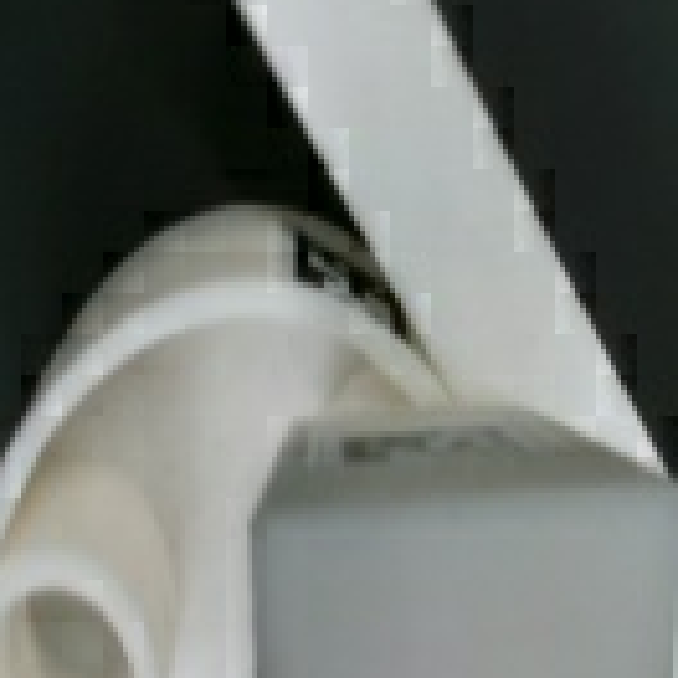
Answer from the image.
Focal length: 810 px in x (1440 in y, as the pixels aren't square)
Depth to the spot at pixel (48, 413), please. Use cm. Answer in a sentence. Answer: The distance between the lens and the spot at pixel (48, 413) is 12.8 centimetres.
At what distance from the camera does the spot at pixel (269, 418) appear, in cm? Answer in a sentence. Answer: The z-distance from the camera to the spot at pixel (269, 418) is 15.1 centimetres.
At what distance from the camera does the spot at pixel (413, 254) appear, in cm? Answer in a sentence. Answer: The spot at pixel (413, 254) sits 12.5 centimetres from the camera.
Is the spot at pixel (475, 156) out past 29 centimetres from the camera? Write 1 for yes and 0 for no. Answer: 0
